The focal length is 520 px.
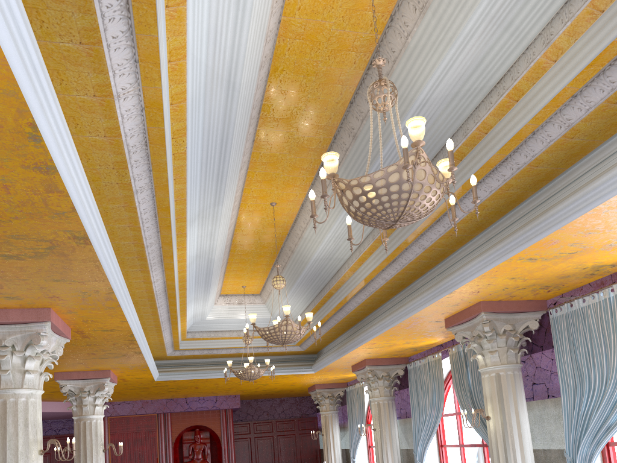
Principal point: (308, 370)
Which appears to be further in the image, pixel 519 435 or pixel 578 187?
pixel 519 435

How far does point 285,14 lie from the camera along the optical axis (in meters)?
4.16

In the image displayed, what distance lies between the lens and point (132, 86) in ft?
10.8

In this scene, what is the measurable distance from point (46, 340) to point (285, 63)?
3.89m

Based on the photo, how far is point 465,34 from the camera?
12.7 feet

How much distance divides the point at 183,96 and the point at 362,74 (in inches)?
78.1

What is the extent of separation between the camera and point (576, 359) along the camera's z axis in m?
6.75

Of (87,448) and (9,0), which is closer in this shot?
(9,0)

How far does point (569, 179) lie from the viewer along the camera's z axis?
15.6 ft

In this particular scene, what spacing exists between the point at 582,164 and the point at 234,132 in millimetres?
3181

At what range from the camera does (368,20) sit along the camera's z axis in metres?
4.29

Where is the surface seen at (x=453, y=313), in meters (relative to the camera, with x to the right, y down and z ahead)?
(2.17, -0.86, 7.74)

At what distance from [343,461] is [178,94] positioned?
14696 millimetres

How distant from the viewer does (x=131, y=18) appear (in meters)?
2.82

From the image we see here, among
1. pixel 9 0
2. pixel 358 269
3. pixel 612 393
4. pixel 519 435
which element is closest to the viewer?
pixel 9 0

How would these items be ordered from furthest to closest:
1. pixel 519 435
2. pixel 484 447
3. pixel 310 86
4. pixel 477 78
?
pixel 484 447 > pixel 519 435 > pixel 310 86 > pixel 477 78

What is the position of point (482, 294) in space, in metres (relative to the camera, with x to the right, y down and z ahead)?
(2.28, -0.99, 6.77)

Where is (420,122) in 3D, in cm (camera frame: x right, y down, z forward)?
(64, -141, 294)

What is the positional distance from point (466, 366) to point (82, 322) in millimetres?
6420

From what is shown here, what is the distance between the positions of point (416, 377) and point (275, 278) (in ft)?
17.4

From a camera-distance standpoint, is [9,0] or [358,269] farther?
[358,269]

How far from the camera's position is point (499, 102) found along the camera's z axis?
417 centimetres

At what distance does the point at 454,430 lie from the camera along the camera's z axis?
11.1 m
